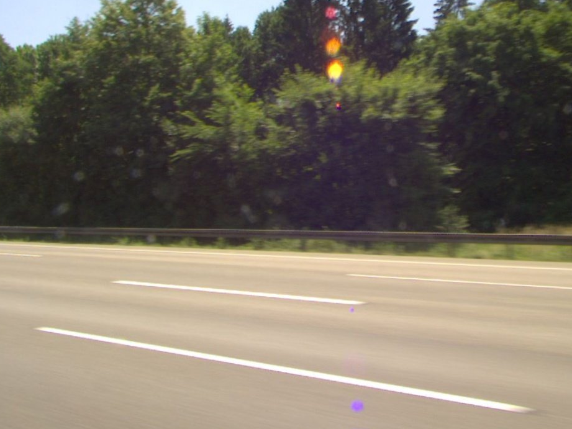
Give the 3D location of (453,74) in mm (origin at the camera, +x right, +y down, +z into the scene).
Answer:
(9984, -8043, 35543)

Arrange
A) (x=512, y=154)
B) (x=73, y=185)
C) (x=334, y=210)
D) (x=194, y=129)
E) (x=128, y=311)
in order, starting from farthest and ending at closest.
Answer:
(x=73, y=185) > (x=512, y=154) > (x=194, y=129) > (x=334, y=210) > (x=128, y=311)

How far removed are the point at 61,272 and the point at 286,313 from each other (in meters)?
8.46

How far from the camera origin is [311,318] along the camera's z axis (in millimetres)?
8596

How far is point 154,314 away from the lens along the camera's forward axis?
30.0 feet

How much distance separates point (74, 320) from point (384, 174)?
19889mm

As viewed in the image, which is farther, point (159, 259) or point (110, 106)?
point (110, 106)

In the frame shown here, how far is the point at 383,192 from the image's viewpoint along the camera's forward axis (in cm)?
2676

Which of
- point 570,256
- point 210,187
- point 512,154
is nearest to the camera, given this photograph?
point 570,256

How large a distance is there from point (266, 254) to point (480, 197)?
19.8m

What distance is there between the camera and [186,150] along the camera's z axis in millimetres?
33608

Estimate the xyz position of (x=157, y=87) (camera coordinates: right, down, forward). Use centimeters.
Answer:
(-694, -664, 3382)

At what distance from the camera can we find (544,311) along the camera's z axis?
8821 mm

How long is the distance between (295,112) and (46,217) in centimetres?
2090

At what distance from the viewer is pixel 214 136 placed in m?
30.6

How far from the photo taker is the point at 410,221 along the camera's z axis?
25.8 metres

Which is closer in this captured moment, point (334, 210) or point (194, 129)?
point (334, 210)

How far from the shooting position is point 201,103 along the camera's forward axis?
34.5 metres

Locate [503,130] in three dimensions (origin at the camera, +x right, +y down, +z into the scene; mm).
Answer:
(13364, -4934, 36304)

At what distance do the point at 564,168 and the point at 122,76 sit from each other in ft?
89.3

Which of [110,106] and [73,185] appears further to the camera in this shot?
[73,185]

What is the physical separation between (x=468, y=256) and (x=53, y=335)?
1473cm

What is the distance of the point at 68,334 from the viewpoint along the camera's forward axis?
7774mm
